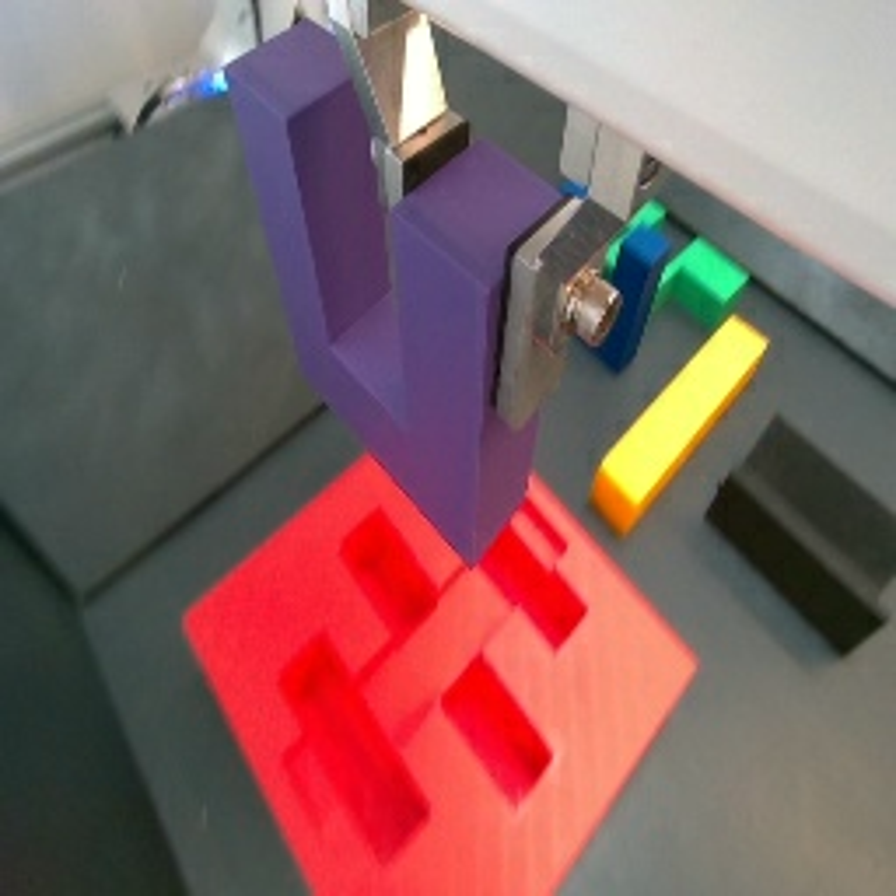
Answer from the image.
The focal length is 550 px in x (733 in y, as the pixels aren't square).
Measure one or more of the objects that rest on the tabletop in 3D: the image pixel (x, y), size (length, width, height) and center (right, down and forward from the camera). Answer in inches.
- yellow rectangular block: [649, 456], [8.0, 1.7, 1.5], [7.9, -0.6, 18.5] in

